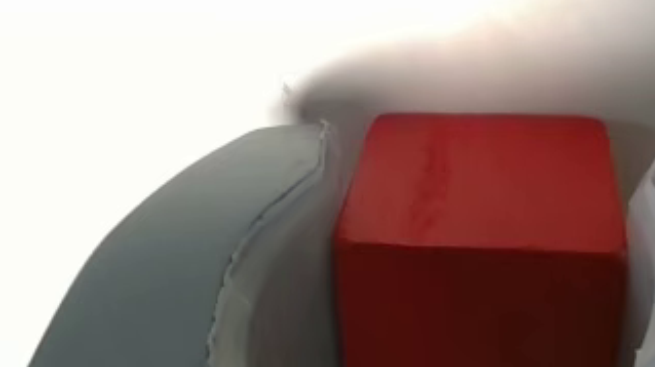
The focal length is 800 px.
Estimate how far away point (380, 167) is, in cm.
12.2
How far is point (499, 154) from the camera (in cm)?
12.2
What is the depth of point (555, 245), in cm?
10.3
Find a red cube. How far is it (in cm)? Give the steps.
Pixel: (481, 224)
Edges: (335, 278), (625, 278)
Size in the image = 625 - 335 = 290 px
True size ≈ 3.8 cm
Depth = focal length * true size / size in the image = 800 * 3.8 / 290 = 10.5 cm
